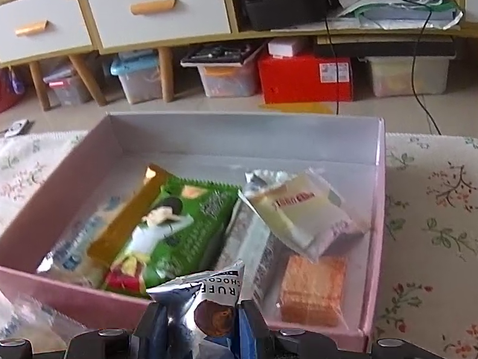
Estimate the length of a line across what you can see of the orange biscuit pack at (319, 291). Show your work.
Physical size ≈ 3.7 cm
Endpoints: (279, 289), (344, 293)
Apparent size = √((344 − 279)² + (293 − 289)²) = 65 px
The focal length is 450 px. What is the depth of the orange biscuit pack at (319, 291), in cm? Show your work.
Distance = focal length × physical size ÷ apparent size = 450 × 3.7 ÷ 65 = 25.6 cm
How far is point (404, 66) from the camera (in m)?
0.962
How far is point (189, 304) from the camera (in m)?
0.123
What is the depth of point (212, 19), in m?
1.015
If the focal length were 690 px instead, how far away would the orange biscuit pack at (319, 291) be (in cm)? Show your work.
Distance = focal length × physical size ÷ apparent size = 690 × 3.7 ÷ 65 = 39.3 cm
